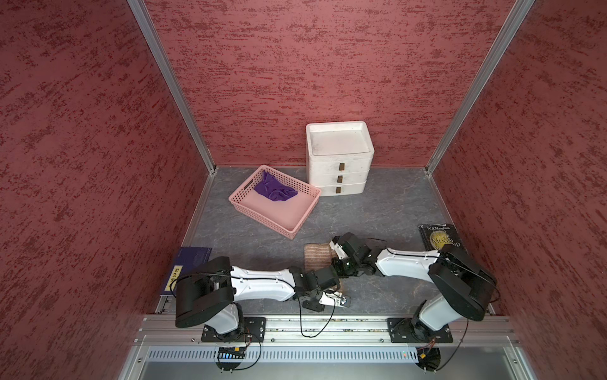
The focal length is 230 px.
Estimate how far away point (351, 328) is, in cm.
77.1
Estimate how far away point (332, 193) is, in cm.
108.6
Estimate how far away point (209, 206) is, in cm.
107.5
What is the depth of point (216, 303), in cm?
41.8
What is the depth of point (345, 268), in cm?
77.2
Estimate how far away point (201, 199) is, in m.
1.16
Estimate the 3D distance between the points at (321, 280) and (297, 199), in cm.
52.6
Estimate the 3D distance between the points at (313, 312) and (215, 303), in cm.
46.8
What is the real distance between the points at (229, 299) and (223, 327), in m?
0.25
